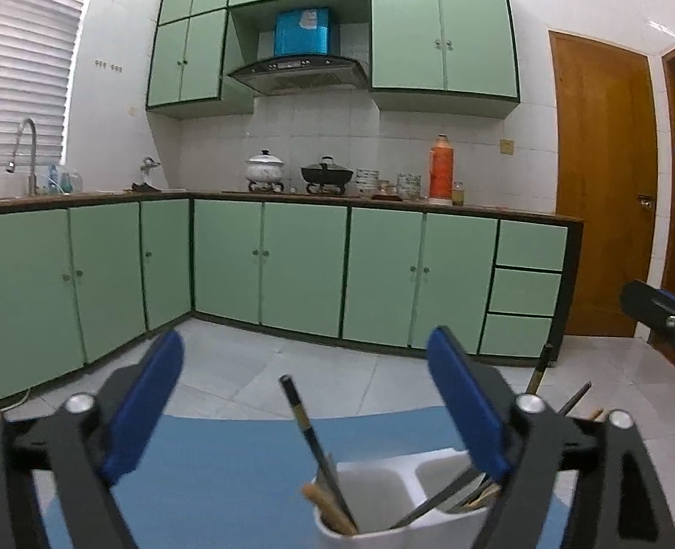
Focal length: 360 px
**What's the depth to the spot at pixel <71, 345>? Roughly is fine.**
4 ft

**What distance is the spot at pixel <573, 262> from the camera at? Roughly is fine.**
5 ft

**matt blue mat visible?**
yes

